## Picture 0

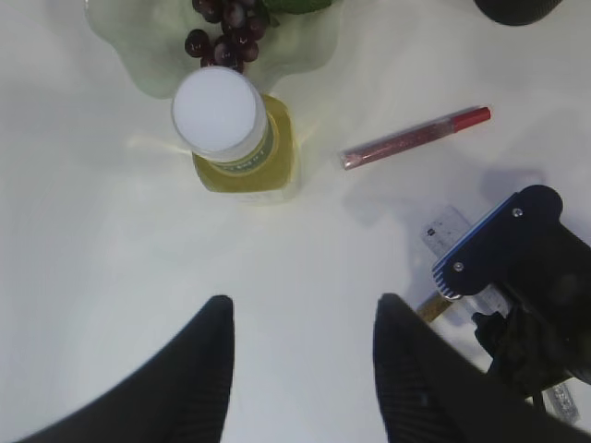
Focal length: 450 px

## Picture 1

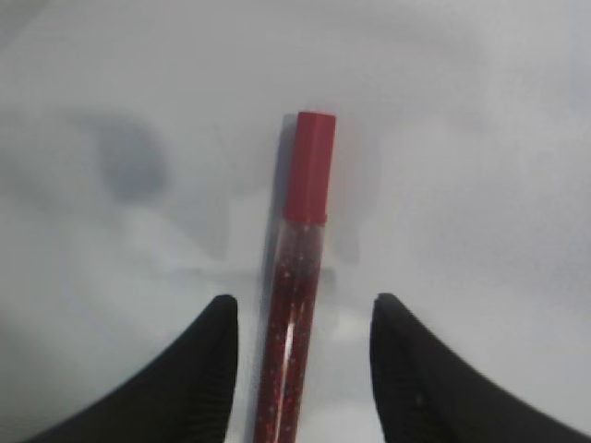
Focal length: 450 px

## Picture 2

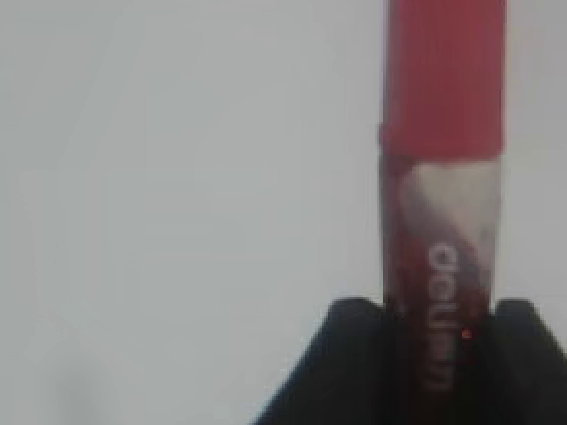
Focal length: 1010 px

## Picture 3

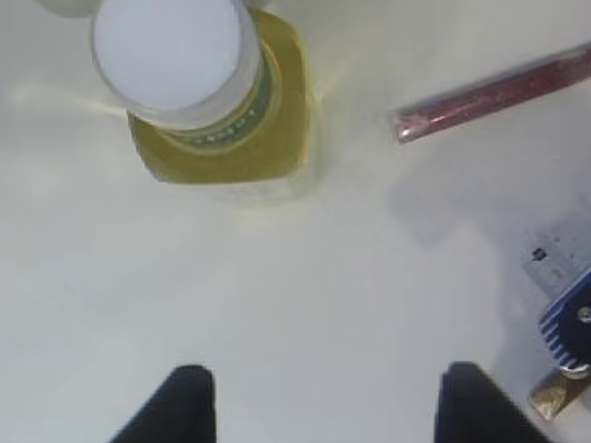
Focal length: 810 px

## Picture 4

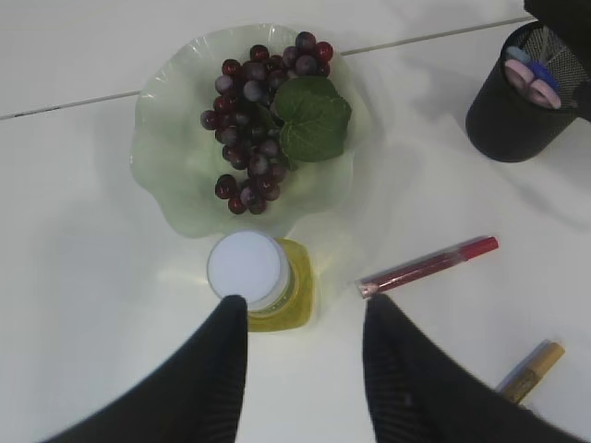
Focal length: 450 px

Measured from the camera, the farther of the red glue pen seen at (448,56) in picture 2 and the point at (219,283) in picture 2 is the point at (219,283) in picture 2.
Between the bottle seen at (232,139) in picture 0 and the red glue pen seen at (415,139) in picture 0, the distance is 23.4 cm.
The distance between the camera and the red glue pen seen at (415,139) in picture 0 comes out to 39.0 cm.
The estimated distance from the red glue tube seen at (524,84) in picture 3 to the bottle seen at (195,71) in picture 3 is 23.3 cm.
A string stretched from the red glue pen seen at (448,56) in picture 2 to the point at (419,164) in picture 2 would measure 1.2 cm.
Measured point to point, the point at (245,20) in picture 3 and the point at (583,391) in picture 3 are 26.6 cm apart.
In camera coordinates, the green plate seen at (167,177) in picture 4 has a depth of 42.8 cm.
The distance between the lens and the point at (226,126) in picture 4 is 43.4 cm.
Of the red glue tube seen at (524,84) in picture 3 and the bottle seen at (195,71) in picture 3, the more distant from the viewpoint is the red glue tube.
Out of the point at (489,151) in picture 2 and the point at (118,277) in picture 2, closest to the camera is the point at (489,151) in picture 2.
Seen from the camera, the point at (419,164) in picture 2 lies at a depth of 10.6 cm.
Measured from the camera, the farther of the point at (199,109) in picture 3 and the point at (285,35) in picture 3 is the point at (285,35) in picture 3.
